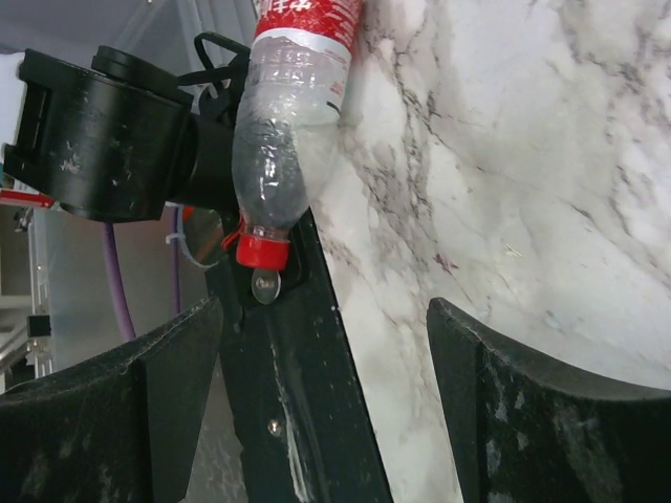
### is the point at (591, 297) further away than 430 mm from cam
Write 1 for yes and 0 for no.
0

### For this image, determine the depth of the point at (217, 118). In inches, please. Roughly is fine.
13 in

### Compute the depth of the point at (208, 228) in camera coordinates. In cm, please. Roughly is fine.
35 cm

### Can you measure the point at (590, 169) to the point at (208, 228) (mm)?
283 mm

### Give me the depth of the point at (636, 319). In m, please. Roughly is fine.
0.16 m

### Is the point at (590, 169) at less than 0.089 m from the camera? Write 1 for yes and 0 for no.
0

